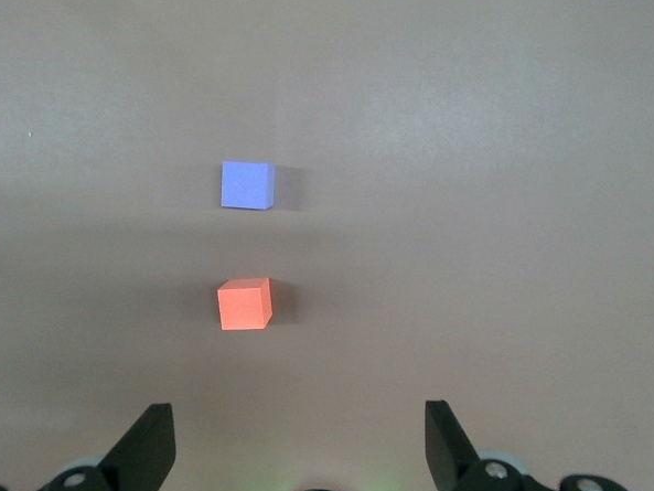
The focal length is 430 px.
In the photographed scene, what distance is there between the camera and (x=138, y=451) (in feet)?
0.391

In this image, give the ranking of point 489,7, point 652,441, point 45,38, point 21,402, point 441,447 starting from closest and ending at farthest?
point 441,447 < point 489,7 < point 45,38 < point 652,441 < point 21,402

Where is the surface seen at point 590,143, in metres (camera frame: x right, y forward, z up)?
(0.365, 0.587, 0.140)

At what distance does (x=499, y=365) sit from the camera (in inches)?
25.79

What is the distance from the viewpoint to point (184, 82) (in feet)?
2.005

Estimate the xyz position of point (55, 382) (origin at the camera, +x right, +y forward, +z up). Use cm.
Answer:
(-46.2, 71.7, -23.3)

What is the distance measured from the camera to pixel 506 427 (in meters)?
0.673

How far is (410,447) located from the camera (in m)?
0.692

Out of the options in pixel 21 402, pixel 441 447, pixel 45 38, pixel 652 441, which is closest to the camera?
pixel 441 447

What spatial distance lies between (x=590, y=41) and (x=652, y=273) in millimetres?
338

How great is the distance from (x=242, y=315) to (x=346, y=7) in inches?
17.59

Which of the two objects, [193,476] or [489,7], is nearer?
[489,7]

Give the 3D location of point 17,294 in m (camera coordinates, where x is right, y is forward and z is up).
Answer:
(-0.507, 0.691, -0.079)

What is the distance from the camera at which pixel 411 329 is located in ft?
2.148

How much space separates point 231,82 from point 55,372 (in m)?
0.561

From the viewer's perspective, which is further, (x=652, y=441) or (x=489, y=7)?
(x=652, y=441)

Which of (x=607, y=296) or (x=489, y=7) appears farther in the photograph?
(x=607, y=296)

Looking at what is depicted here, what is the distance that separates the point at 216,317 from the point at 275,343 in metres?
0.102

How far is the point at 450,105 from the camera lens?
1.941 ft

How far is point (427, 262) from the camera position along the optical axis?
0.634 metres

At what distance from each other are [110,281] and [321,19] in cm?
50.6

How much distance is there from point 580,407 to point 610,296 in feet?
0.604

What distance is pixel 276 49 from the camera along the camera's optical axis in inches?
23.39
